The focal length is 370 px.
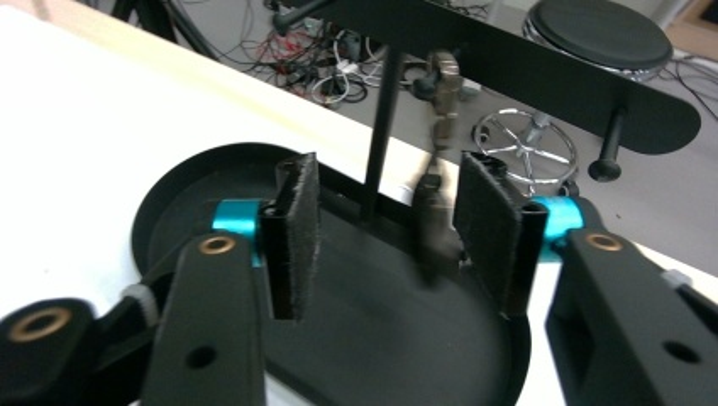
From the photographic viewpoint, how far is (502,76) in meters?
0.16

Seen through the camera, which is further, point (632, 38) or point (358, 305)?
point (632, 38)

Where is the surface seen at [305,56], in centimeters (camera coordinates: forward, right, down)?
(145.6, -20.9, -57.9)

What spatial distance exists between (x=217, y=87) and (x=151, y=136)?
3.71 inches

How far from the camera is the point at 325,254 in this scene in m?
0.29

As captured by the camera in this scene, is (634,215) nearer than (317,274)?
No

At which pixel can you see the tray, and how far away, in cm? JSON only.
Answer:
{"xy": [212, 170], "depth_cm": 31.8}

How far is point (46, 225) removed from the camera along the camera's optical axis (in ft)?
0.94

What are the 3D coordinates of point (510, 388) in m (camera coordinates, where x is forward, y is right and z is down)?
(0.237, 0.099, 0.120)

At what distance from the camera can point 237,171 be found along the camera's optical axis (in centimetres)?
32.6

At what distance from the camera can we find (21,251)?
0.892 feet

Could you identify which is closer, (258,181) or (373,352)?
(373,352)

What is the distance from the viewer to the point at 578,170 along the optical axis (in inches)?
47.58

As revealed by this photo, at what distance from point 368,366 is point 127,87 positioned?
372mm

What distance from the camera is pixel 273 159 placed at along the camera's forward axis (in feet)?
1.06

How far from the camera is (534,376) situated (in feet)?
0.83

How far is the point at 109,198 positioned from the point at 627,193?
144.6 centimetres

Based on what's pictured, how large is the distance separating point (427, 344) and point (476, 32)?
202mm
